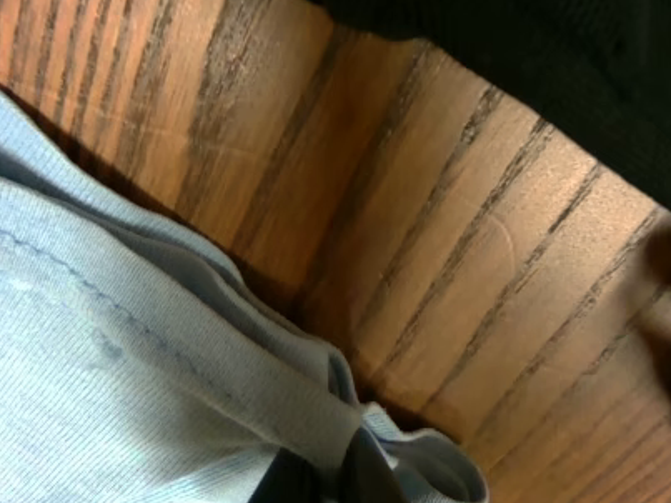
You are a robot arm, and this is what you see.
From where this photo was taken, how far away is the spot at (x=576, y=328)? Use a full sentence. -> The estimated depth of the spot at (x=576, y=328) from the camera is 91 mm.
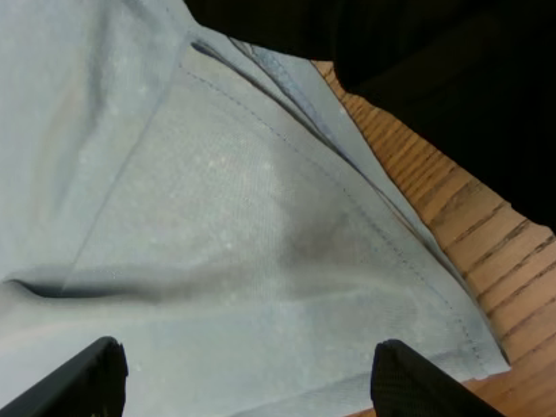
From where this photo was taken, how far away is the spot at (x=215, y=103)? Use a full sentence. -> The estimated depth of the spot at (x=215, y=103) from the camera is 172 mm.
